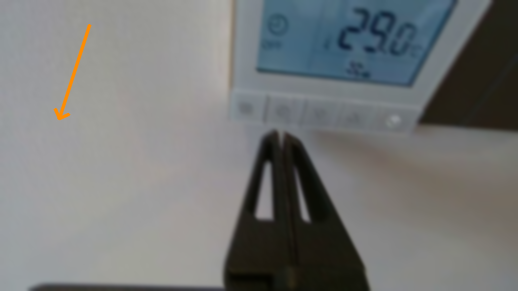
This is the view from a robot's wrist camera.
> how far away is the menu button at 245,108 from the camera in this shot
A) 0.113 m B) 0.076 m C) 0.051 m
A)
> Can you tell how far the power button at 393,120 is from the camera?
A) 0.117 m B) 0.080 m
A)
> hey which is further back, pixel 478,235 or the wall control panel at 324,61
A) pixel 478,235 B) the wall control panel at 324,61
A)
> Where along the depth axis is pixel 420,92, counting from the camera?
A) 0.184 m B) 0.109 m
B)
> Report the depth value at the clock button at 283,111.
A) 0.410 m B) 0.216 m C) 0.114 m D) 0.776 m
C)
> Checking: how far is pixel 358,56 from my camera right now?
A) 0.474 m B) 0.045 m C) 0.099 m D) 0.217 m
C)
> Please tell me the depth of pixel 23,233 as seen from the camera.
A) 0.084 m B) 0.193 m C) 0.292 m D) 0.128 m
B)
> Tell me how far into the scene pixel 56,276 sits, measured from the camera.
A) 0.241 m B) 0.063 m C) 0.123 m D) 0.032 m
A)
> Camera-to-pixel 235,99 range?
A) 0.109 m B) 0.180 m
A)
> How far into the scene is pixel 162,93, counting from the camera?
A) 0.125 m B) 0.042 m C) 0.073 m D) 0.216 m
A)
